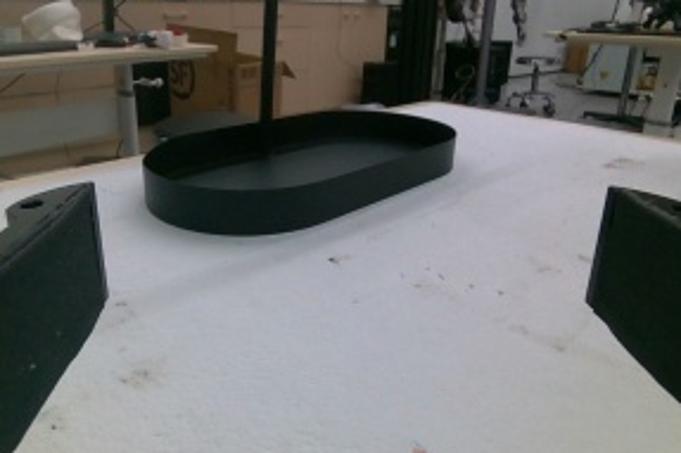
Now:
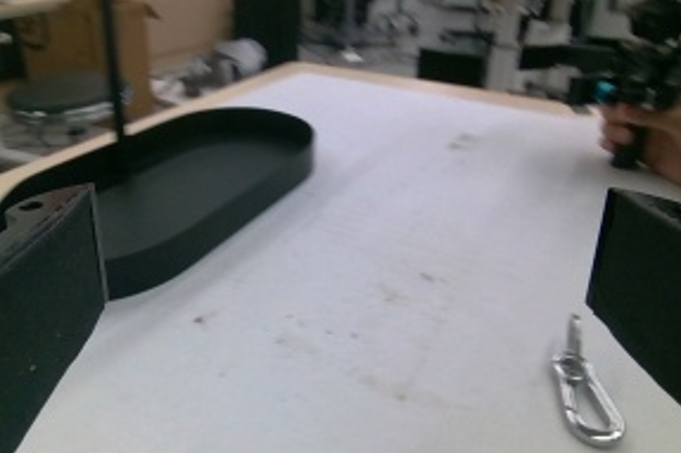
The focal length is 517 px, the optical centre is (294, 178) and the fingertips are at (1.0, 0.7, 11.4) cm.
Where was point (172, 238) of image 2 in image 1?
[311, 185]
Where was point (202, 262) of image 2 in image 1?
[337, 220]
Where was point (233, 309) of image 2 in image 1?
[368, 256]
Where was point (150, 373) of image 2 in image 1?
[282, 290]
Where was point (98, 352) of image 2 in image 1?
[232, 269]
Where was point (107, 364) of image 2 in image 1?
[241, 277]
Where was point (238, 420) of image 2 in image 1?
[373, 338]
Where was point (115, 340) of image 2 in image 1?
[249, 262]
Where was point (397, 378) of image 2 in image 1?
[554, 332]
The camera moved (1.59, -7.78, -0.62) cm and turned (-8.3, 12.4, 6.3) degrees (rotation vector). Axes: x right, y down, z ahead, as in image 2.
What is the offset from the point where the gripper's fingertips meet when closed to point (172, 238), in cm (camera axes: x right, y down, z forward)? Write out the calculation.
Same point in image 1: (311, 185)
Lens distortion: small
Without the rotation = (311, 185) rotated by (8.3, -12.4, -6.3) degrees = (194, 113)
Disparity in y = 113 - 238 = -125 px
Pixels from centre = 113 - 178 = -65 px
Depth = (focal length × move down - pixels from centre × move ahead) / disparity = (517 × (-7.78) - (-65) × (-0.62)) / (-125) = (-4022.26 - 40.3) / (-125) = -4062.56 / (-125) = 32.5 cm
Right of the camera = (x - centre x) × depth / focal length = (172 - 294) × 32.5 / 517 = -7.7 cm
Down from the camera = (y - centre y) × depth / focal length = (238 - 178) × 32.5 / 517 = 3.8 cm
From the fingertips = (right, down, depth) - fingertips = (-7.7, 3.8, 32.5) - (1.0, 0.7, 11.4) = (-8.7, 3.1, 21.1) cm
Between the fingers? no
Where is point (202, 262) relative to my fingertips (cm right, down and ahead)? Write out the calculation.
Same point in image 1: (337, 220)
Lens distortion: small
Without the rotation = (337, 220) rotated by (8.3, -12.4, -6.3) degrees = (225, 146)
Disparity in y = 146 - 262 = -116 px
Pixels from centre = 146 - 178 = -32 px
Depth = (focal length × move down - pixels from centre × move ahead) / disparity = (517 × (-7.78) - (-32) × (-0.62)) / (-116) = (-4022.26 - 19.84) / (-116) = -4042.1 / (-116) = 34.8 cm
Right of the camera = (x - centre x) × depth / focal length = (202 - 294) × 34.8 / 517 = -6.2 cm
Down from the camera = (y - centre y) × depth / focal length = (262 - 178) × 34.8 / 517 = 5.7 cm
From the fingertips = (right, down, depth) - fingertips = (-6.2, 5.7, 34.8) - (1.0, 0.7, 11.4) = (-7.2, 5.0, 23.4) cm
Between the fingers? no
